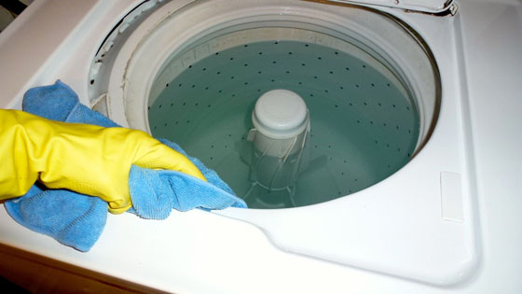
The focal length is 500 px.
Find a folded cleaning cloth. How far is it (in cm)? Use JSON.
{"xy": [92, 211], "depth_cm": 61.1}
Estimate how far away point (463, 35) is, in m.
0.794
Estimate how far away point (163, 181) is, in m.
0.629
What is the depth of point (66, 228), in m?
0.611
